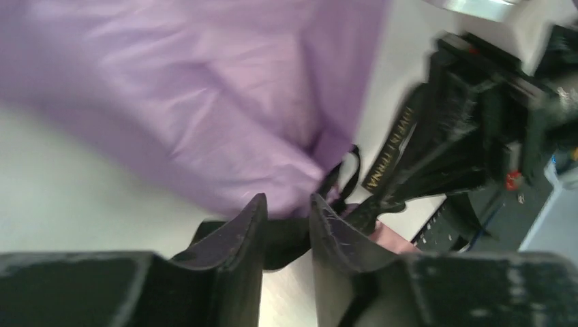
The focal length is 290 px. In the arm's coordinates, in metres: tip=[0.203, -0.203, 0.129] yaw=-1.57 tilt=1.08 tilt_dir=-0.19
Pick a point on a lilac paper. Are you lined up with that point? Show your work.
Lilac paper: pixel (209, 88)
Going straight down, the gripper lands at: (243, 205)
Offset right in the image ~ -0.038 m
Offset up in the image ~ 0.073 m
Image right, in the arm's axes = (cos(yaw), sin(yaw)) = (cos(-1.57), sin(-1.57)) = (0.001, -1.000)
Image up, in the arm's axes = (-sin(yaw), cos(yaw)) = (1.000, 0.001)
Move = offset right * image right + offset up * image up = -0.038 * (0.001, -1.000) + 0.073 * (1.000, 0.001) = (0.073, 0.038) m
Goal = tip + move = (0.203, -0.203) + (0.073, 0.038) = (0.276, -0.165) m
Length of the move = sqrt(0.073**2 + 0.038**2) = 0.082 m
Lined up (within 0.02 m)? 0.082 >= 0.02, so no
